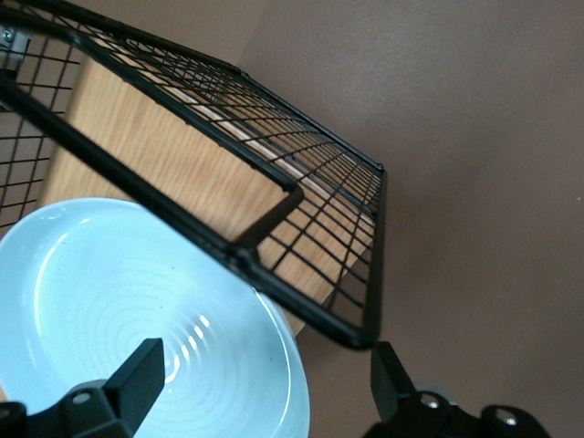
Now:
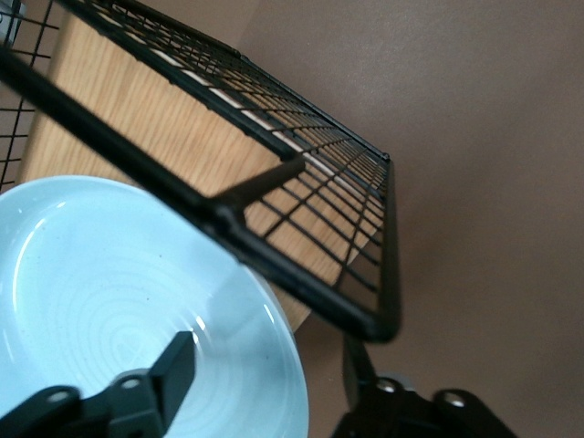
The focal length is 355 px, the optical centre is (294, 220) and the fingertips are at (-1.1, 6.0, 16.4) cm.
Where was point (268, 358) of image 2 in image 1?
[272, 359]
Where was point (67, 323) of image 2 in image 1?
[85, 330]
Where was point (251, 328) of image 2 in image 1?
[256, 332]
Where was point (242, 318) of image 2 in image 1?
[248, 323]
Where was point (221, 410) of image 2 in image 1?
[228, 408]
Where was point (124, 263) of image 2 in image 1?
[139, 275]
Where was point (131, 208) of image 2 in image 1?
[146, 226]
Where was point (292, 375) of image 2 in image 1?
[294, 376]
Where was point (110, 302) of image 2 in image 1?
[126, 311]
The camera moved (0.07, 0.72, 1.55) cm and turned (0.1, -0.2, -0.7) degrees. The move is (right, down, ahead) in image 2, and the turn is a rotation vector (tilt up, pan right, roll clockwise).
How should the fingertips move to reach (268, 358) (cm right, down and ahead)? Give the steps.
Match in image 1: (272, 359)
Lens distortion: small
With the camera's turn undone = (272, 359) rotated by (-0.1, 0.2, 0.7) degrees = (272, 359)
Disparity in x = 272 - 268 = 4 px, too small to triangulate
Depth ≈ 15.3 cm
Right of the camera = (x - centre x) · depth / focal length = (268 - 294) · 15.3 / 355 = -1.1 cm
Down from the camera = (y - centre y) · depth / focal length = (358 - 220) · 15.3 / 355 = 5.9 cm
From the fingertips = (right, down, depth) - fingertips = (-1.1, 5.9, 15.3) - (-1.1, 6.0, 16.4) = (0.0, -0.1, -1.1) cm
Would the fingertips close on that exact spot? yes
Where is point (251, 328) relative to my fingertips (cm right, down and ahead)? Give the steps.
Match in image 1: (256, 332)
Lens distortion: small
With the camera's turn undone = (256, 332) rotated by (-0.1, 0.2, 0.7) degrees = (256, 332)
Disparity in x = 256 - 251 = 5 px, too small to triangulate
Depth ≈ 15.3 cm
Right of the camera = (x - centre x) · depth / focal length = (251 - 294) · 15.3 / 355 = -1.9 cm
Down from the camera = (y - centre y) · depth / focal length = (328 - 220) · 15.3 / 355 = 4.7 cm
From the fingertips = (right, down, depth) - fingertips = (-1.9, 4.7, 15.3) - (-1.1, 6.0, 16.4) = (-0.8, -1.3, -1.1) cm
Would the fingertips close on that exact spot? maybe
